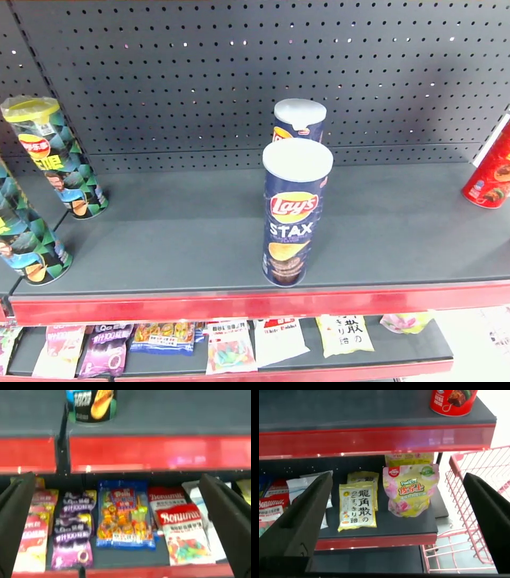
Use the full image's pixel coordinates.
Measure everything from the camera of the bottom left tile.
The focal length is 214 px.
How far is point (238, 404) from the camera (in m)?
0.303
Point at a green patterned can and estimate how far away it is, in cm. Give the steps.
Location: (92, 395)
Edges: (66, 395), (116, 395)
Apparent span = 116 - 66 = 50 px
Physical span ≈ 5.7 cm
Distance from the camera = focal length · physical span / apparent span = 214 · 5.7 / 50 = 24.4 cm
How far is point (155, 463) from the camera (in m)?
0.260
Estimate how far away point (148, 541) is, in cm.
57.7
